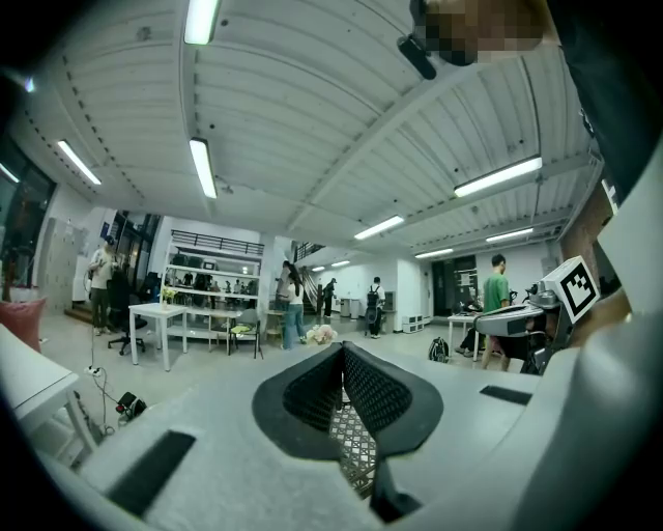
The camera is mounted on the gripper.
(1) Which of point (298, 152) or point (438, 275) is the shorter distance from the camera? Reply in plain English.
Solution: In the depth comparison of point (298, 152) and point (438, 275), the closer one is point (298, 152).
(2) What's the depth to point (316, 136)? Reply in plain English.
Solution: The z-distance from the camera to point (316, 136) is 1.48 m.
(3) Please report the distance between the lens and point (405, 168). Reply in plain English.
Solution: The distance between the lens and point (405, 168) is 1.87 m.
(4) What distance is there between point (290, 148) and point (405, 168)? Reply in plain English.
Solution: The distance of point (290, 148) from point (405, 168) is about 1.55 m.
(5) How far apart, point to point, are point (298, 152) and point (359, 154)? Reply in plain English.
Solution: The actual distance between point (298, 152) and point (359, 154) is close to 0.79 m.
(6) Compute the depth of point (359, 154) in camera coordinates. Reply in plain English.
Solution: As far as I can tell, point (359, 154) is 1.52 m from the camera.
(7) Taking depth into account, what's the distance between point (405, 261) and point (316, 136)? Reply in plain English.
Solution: The straight-line distance between point (405, 261) and point (316, 136) is 4.54 m.
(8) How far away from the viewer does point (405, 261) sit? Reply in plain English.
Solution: The estimated depth of point (405, 261) from the camera is 5.00 m.
